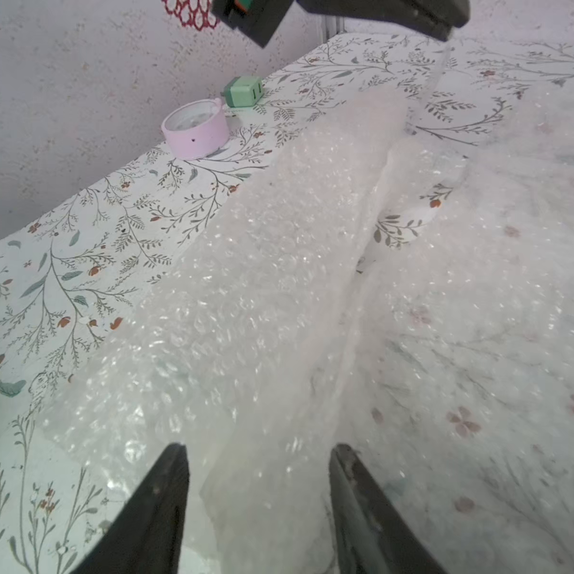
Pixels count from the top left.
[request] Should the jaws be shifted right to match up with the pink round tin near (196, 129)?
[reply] No.
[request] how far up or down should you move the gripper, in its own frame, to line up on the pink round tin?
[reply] Up 6.8 cm.
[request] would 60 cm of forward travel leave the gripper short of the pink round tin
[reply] No.
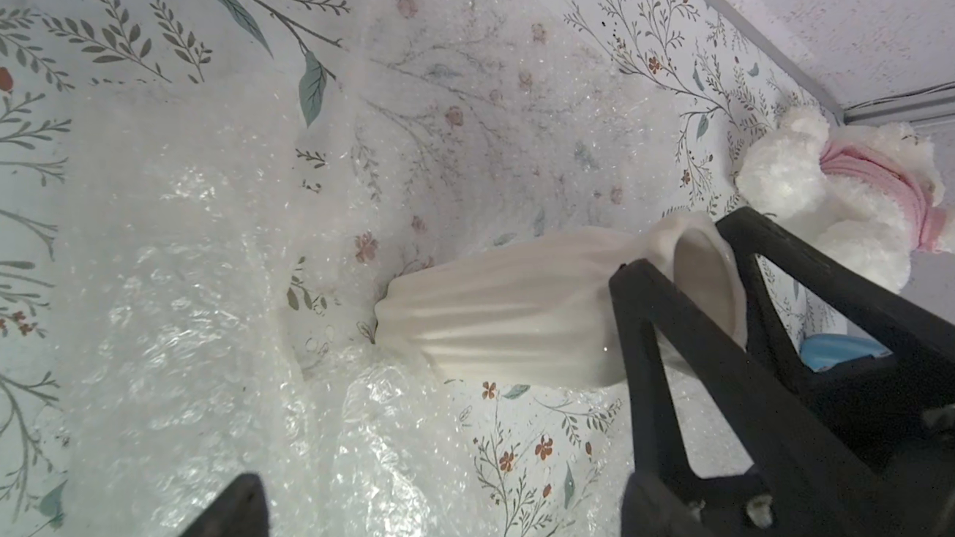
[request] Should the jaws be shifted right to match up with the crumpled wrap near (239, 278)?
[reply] No.
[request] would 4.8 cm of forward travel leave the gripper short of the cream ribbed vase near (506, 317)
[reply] Yes.
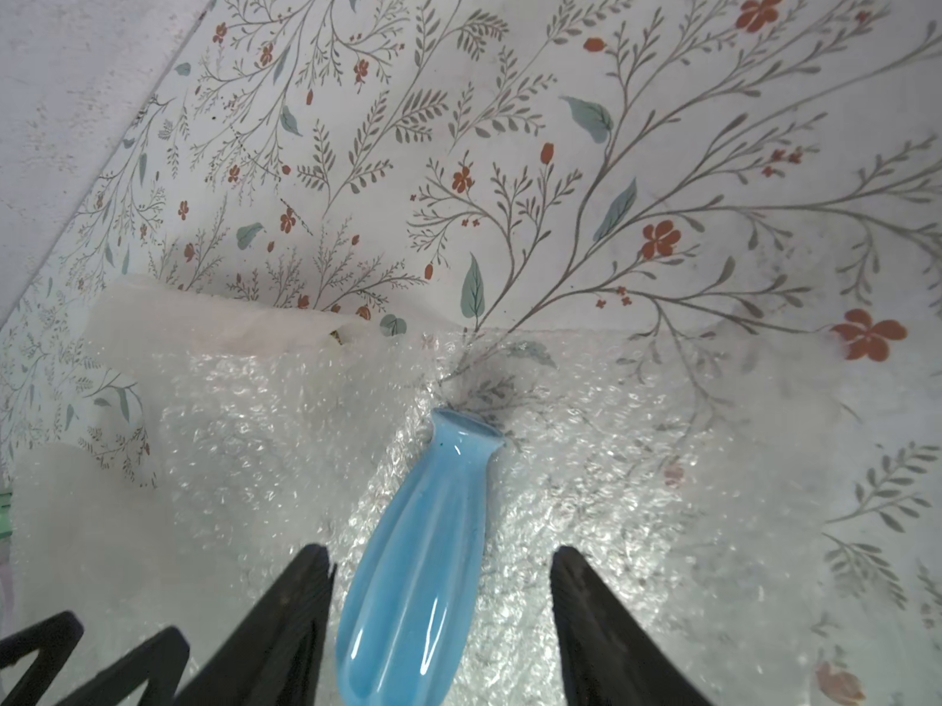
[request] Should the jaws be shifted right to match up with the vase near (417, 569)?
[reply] No.
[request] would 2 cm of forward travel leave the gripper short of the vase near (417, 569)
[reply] Yes.
